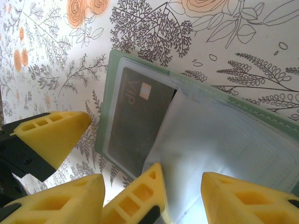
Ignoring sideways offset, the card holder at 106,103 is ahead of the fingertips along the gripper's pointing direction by 8.7 centimetres.
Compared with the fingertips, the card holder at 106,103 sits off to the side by 4.1 centimetres left.
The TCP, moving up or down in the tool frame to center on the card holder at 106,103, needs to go 0.7 centimetres up.
